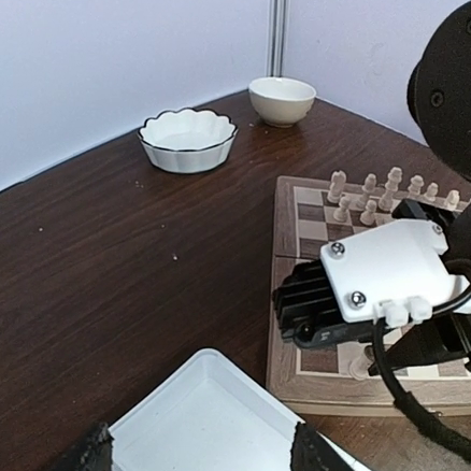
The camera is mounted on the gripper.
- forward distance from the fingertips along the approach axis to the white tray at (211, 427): 0.111 metres
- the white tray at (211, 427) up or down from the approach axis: down
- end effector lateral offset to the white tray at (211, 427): right 0.007 metres
